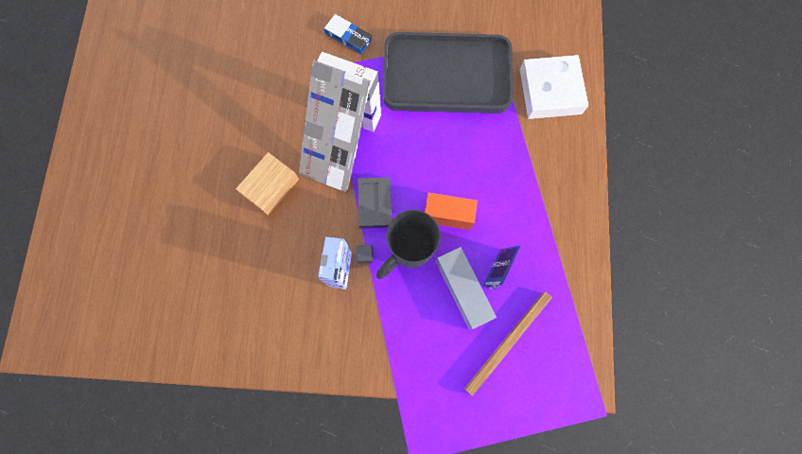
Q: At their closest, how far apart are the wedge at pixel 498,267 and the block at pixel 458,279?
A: roughly 1.1 cm
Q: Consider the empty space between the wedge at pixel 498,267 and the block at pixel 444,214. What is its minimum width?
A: roughly 5.3 cm
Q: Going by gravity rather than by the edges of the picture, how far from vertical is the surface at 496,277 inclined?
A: roughly 13°
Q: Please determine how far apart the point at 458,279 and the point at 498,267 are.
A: roughly 6.2 cm
